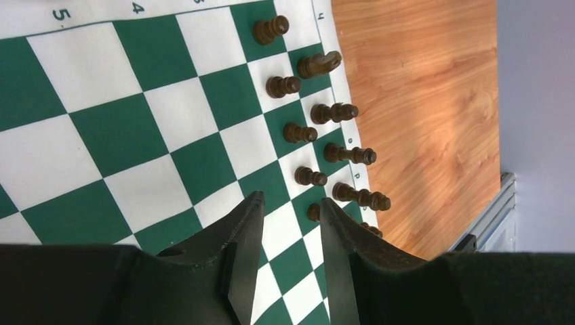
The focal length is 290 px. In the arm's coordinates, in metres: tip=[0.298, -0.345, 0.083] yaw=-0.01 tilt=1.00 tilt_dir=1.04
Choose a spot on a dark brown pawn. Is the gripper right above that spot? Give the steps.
Dark brown pawn: pixel (270, 30)
Spot straight below the gripper: (229, 186)
Gap right in the picture ~ 0.018 m
Gap up in the picture ~ 0.106 m
Picture right, in the arm's axes = (cos(yaw), sin(yaw)) = (cos(-0.01), sin(-0.01)) = (1.000, -0.010)
Picture up, in the arm's axes = (-sin(yaw), cos(yaw)) = (0.010, 1.000)
Move = gap right * picture right + gap up * picture up = 0.018 * (1.000, -0.010) + 0.106 * (0.010, 1.000) = (0.019, 0.106) m
Target = tip + move = (0.298, -0.345) + (0.019, 0.106) = (0.317, -0.239) m
Length of the move = sqrt(0.019**2 + 0.106**2) = 0.108 m
Lined up (within 0.02 m)? 0.108 >= 0.02, so no
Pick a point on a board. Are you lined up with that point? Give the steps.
Board: pixel (142, 120)
Spot straight below the gripper: (229, 186)
Gap right in the picture ~ -0.055 m
Gap up in the picture ~ 0.042 m
Picture right, in the arm's axes = (cos(yaw), sin(yaw)) = (cos(-0.01), sin(-0.01)) = (1.000, -0.010)
Picture up, in the arm's axes = (-sin(yaw), cos(yaw)) = (0.010, 1.000)
Move = gap right * picture right + gap up * picture up = -0.055 * (1.000, -0.010) + 0.042 * (0.010, 1.000) = (-0.055, 0.043) m
Target = tip + move = (0.298, -0.345) + (-0.055, 0.043) = (0.243, -0.302) m
Length of the move = sqrt((-0.055)**2 + 0.043**2) = 0.070 m
Lined up (within 0.02 m)? 0.070 >= 0.02, so no
